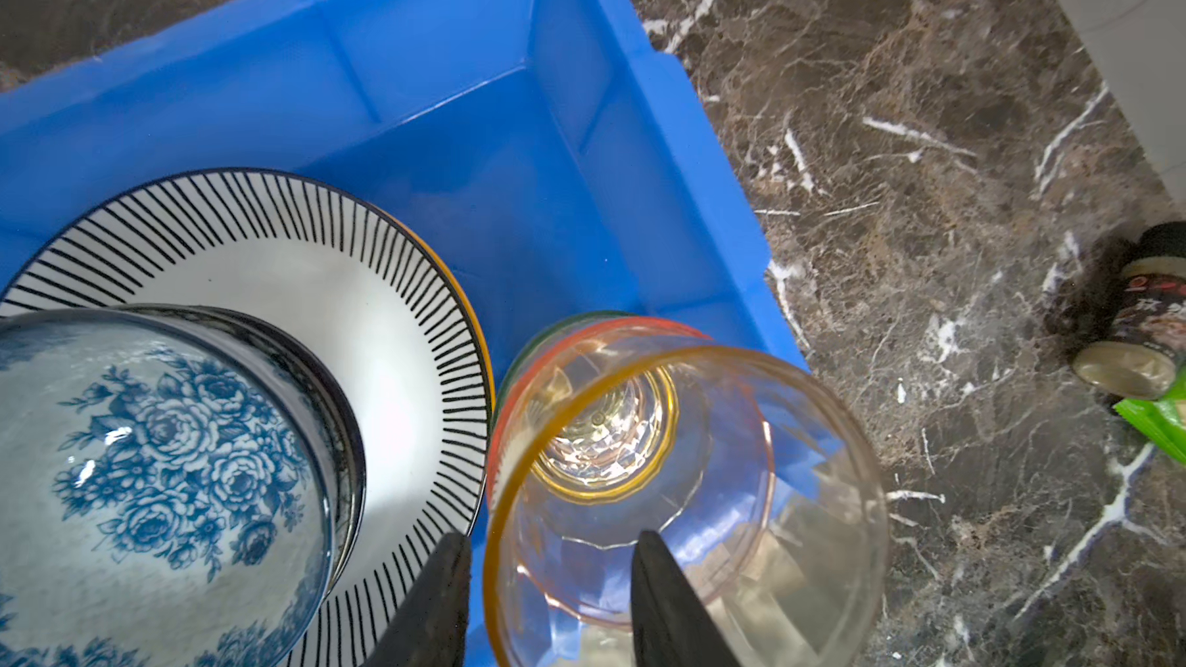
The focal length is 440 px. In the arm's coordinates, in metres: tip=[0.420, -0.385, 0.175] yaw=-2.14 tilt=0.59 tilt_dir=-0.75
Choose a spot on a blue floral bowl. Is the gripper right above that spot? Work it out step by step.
Blue floral bowl: pixel (131, 484)
Going straight down, the gripper lands at: (512, 439)
Gap right in the picture ≈ -0.141 m
Gap up in the picture ≈ 0.000 m
Picture right, in the arm's axes = (cos(yaw), sin(yaw)) = (cos(-2.14), sin(-2.14)) = (-0.539, -0.842)
Picture up, in the arm's axes = (-sin(yaw), cos(yaw)) = (0.842, -0.539)
Move = gap right × picture right + gap up × picture up = -0.141 × (-0.539, -0.842) + 0.000 × (0.842, -0.539) = (0.076, 0.119) m
Goal = tip + move = (0.420, -0.385) + (0.076, 0.119) = (0.496, -0.266) m
Distance to move = √(0.076² + 0.119²) = 0.141 m
Lined up (within 0.02 m)? 0.141 ≥ 0.02, so no
